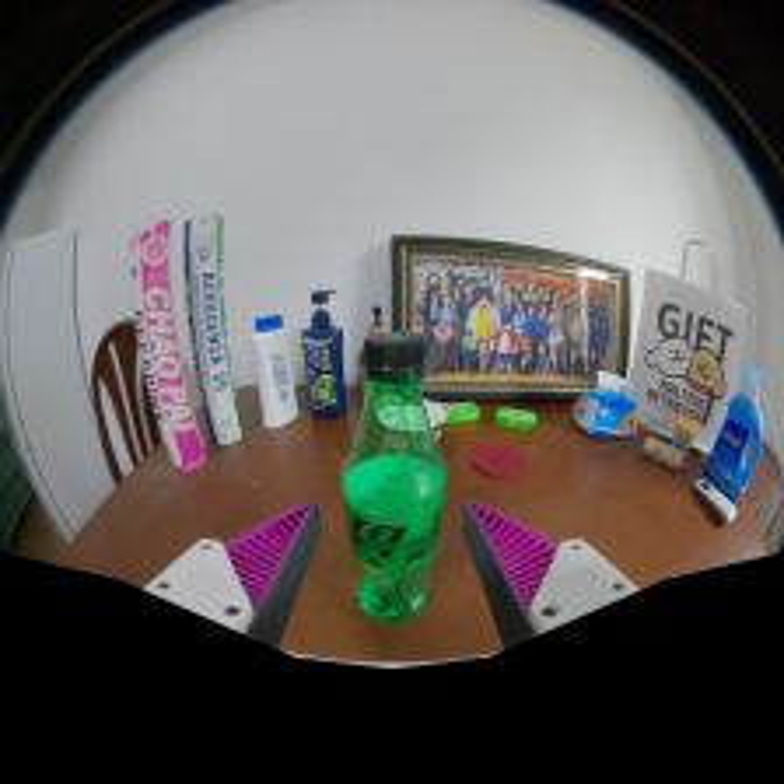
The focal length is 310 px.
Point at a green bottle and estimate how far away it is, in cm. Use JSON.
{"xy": [393, 474], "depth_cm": 15.5}
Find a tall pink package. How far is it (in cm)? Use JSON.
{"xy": [152, 313], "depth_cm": 31.1}
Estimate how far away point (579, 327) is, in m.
0.619
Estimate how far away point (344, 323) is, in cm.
69.7
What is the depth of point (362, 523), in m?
0.162
